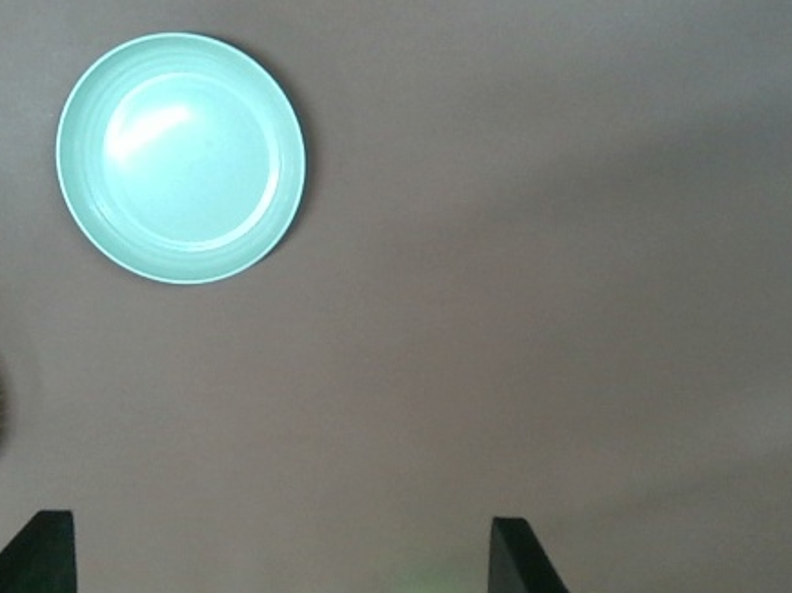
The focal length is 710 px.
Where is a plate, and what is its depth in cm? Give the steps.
Location: (179, 142)
Edges: (181, 33), (181, 282)
Span in pixels = 282 - 33 = 249 px
Physical span: about 19.9 cm
Distance = focal length * physical span / span in pixels = 710 * 19.9 / 249 = 56.7 cm
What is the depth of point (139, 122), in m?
0.573
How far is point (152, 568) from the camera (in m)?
0.700
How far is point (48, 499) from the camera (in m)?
0.677
